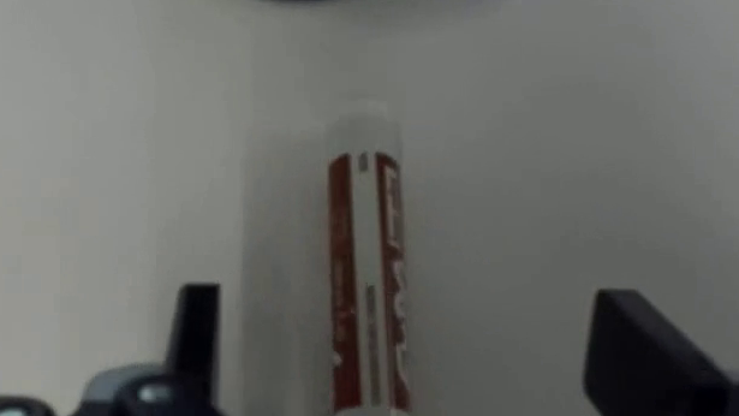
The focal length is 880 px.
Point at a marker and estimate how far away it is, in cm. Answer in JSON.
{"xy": [369, 332], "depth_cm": 20.1}
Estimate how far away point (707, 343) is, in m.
0.22
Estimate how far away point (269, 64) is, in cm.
24.6
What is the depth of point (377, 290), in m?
0.20
